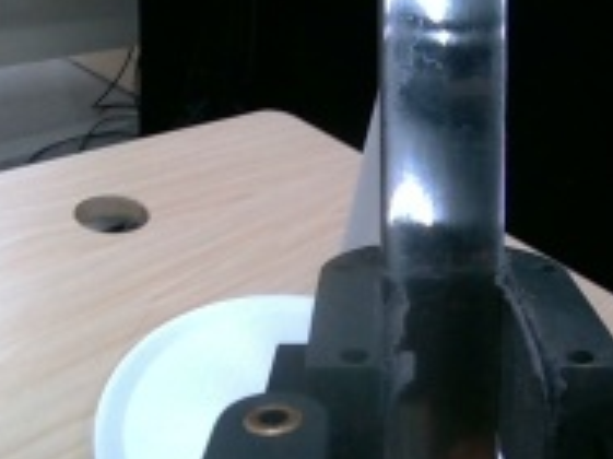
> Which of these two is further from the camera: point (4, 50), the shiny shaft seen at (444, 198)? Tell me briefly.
The farther one is point (4, 50).
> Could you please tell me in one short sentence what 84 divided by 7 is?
84 divided by 7 is 12.
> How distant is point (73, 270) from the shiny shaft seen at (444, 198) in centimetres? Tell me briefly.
Roughly 39.2 cm in a straight line.
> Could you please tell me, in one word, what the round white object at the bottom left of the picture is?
Plate
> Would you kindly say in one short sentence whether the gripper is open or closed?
I'm afraid I can't tell for certain from this view whether the gripper is open or closed.
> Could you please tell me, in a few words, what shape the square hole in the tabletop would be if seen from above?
It's round, not square.
